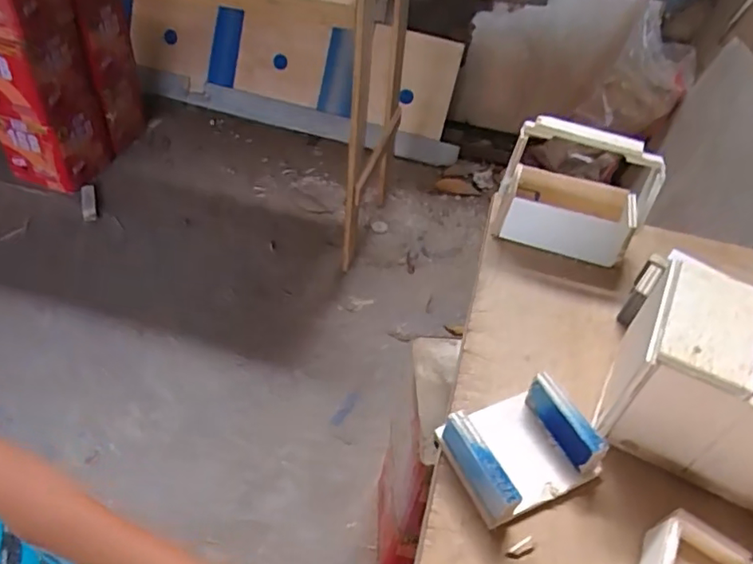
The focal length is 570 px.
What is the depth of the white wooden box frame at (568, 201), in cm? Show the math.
Opposite edges: (505, 171), (650, 211)
Actual span ≈ 18.5 cm
Span in the image = √((650 - 505)² + (211 - 171)²) = 150 px
Distance from the camera = focal length · actual span / span in the image = 570 · 18.5 / 150 = 70.3 cm
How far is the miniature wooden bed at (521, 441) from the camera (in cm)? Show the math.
Opposite edges: (462, 484), (585, 417)
Actual span ≈ 12.4 cm
Span in the image = √((585 - 462)² + (484 - 417)²) = 140 px
Distance from the camera = focal length · actual span / span in the image = 570 · 12.4 / 140 = 50.5 cm
